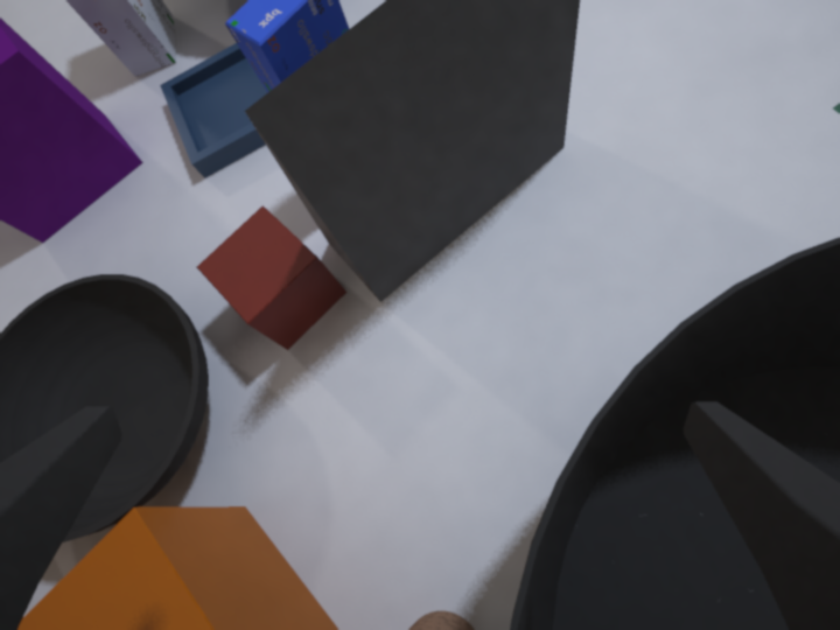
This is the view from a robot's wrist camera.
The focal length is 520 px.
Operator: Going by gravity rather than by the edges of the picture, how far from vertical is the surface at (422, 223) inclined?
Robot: 0°.
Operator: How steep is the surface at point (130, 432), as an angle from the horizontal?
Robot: 0°.
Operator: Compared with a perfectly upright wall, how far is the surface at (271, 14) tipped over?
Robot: 90°.
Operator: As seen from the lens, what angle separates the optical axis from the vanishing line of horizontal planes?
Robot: 67°.
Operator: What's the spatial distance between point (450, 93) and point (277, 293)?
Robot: 11.1cm.
